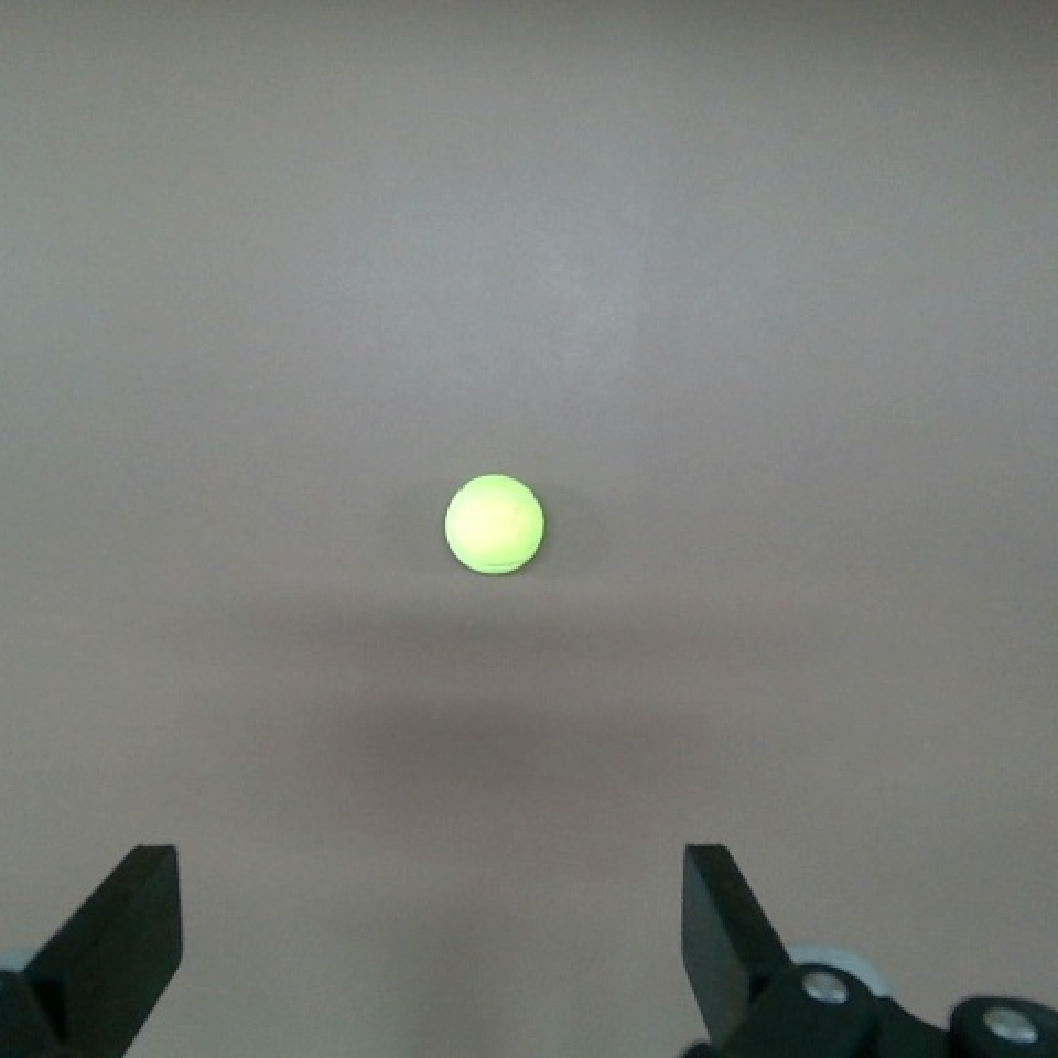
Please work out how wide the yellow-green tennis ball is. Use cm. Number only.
6.4

